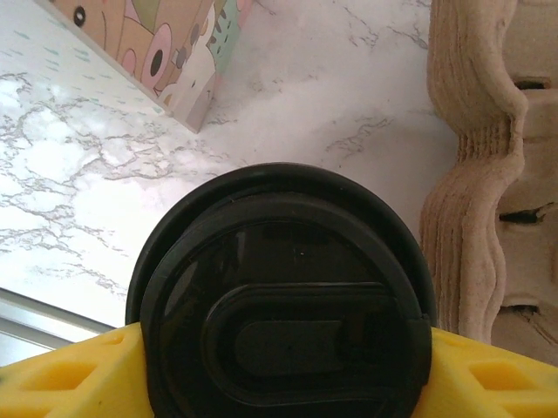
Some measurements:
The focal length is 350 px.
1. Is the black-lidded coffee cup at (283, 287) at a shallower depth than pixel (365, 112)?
yep
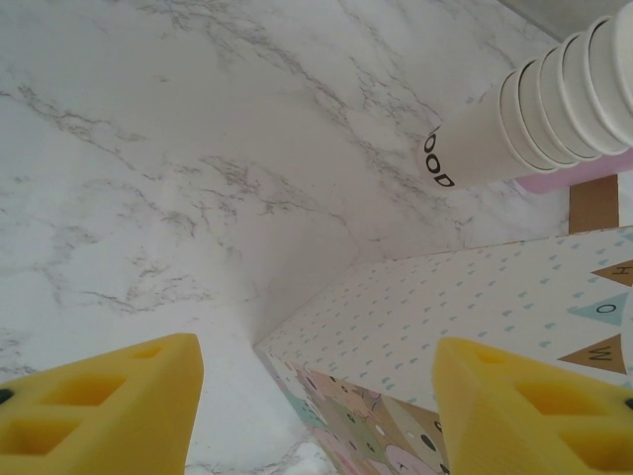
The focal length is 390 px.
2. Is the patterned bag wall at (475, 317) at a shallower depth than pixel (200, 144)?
yep
